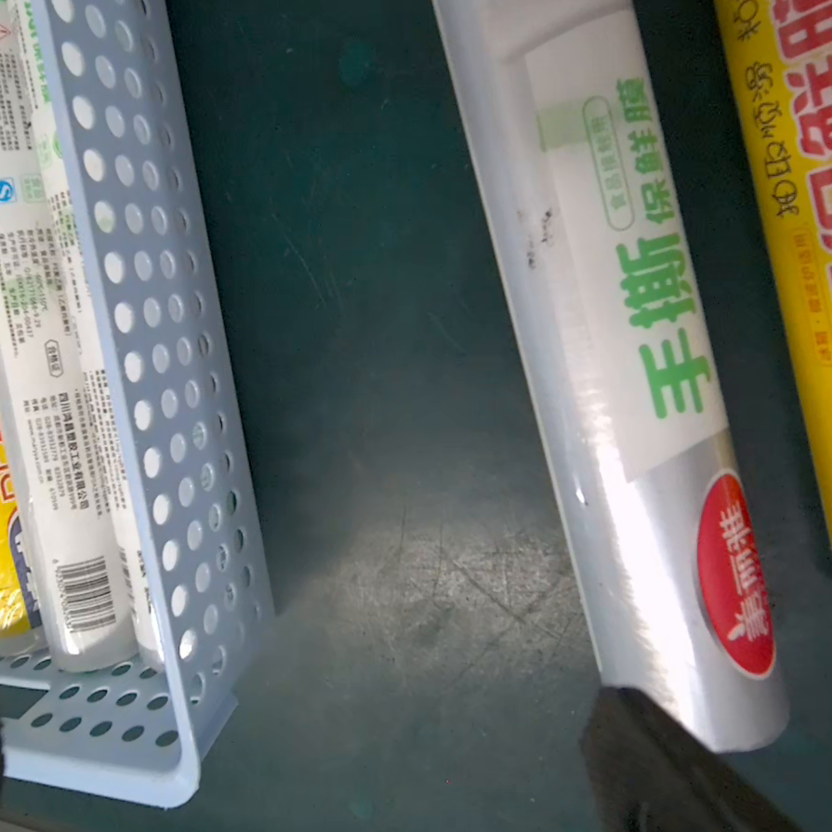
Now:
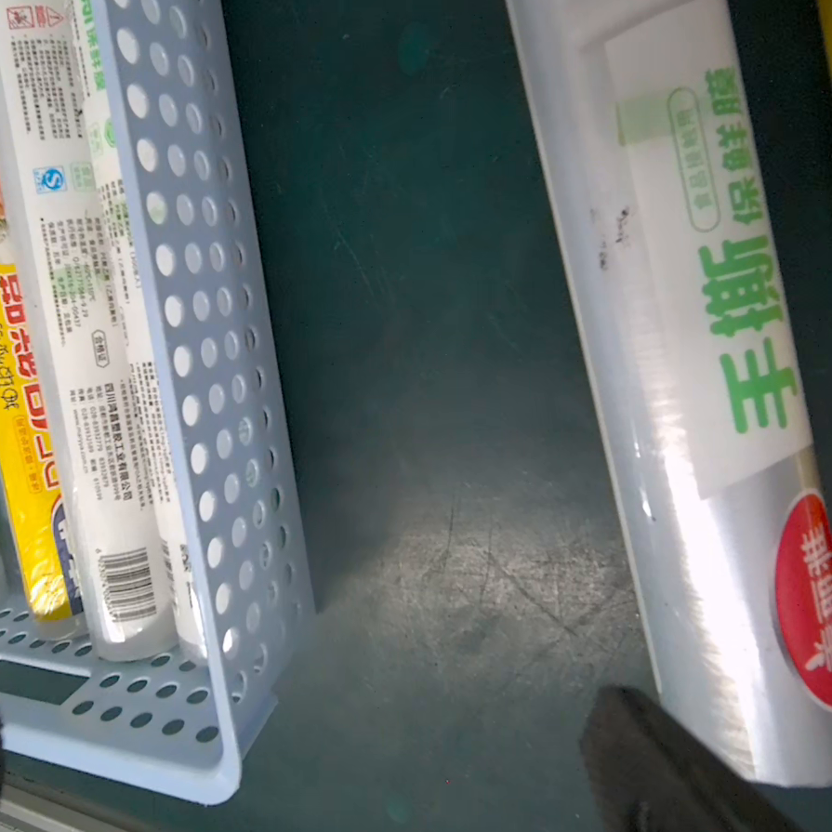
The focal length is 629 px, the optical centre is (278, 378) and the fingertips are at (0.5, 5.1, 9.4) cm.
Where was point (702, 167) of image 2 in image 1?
[616, 170]
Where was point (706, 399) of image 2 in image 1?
[629, 387]
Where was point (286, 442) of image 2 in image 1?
[242, 447]
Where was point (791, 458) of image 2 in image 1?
[708, 441]
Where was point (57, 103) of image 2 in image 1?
[5, 116]
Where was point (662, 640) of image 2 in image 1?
[599, 620]
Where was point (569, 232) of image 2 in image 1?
[500, 234]
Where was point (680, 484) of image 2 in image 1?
[608, 469]
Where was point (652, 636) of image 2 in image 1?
[590, 617]
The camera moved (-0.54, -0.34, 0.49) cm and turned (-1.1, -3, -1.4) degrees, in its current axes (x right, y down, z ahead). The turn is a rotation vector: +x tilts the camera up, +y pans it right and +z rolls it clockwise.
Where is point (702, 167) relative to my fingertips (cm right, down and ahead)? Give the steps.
In image 1: (616, 170)
Lens distortion: small
With the camera's turn undone = (616, 170) rotated by (1.1, 3, 1.4) degrees = (668, 159)
Parallax in x = 668 - 702 = -34 px
Pixels from centre = 668 - 278 = 390 px
Depth = (focal length * move right - pixels from centre * move ahead) / parallax = (629 * (-0.54) - 390 * 0.49) / (-34) = (-339.66 - 191.1) / (-34) = -530.76 / (-34) = 15.6 cm
Right of the camera: about 10.5 cm
Down from the camera: about -4.9 cm
From the fingertips = (right, down, depth) - fingertips = (10.5, -4.9, 15.6) - (0.5, 5.1, 9.4) = (10.0, -10.0, 6.2) cm
Between the fingers? no
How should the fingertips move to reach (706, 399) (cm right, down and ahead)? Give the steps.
In image 1: (629, 387)
Lens distortion: small
With the camera's turn undone = (629, 387) rotated by (1.1, 3, 1.4) degrees = (673, 384)
Parallax in x = 673 - 706 = -33 px
Pixels from centre = 673 - 278 = 395 px
Depth = (focal length * move right - pixels from centre * move ahead) / parallax = (629 * (-0.54) - 395 * 0.49) / (-33) = (-339.66 - 193.55) / (-33) = -533.21 / (-33) = 16.2 cm
Right of the camera = (x - centre x) * depth / focal length = (706 - 278) * 16.2 / 629 = 11.0 cm
Down from the camera = (y - centre y) * depth / focal length = (399 - 378) * 16.2 / 629 = 0.5 cm
From the fingertips = (right, down, depth) - fingertips = (11.0, 0.5, 16.2) - (0.5, 5.1, 9.4) = (10.5, -4.6, 6.8) cm
Between the fingers? no
